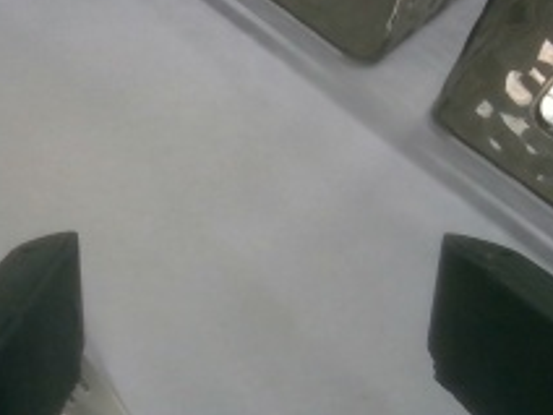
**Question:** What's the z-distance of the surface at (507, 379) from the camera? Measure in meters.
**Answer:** around 0.085 meters

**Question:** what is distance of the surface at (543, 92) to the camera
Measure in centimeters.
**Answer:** around 20.9 centimeters

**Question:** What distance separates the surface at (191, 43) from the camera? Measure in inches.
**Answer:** around 10.3 inches

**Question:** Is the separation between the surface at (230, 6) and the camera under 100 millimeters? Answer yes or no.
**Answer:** no

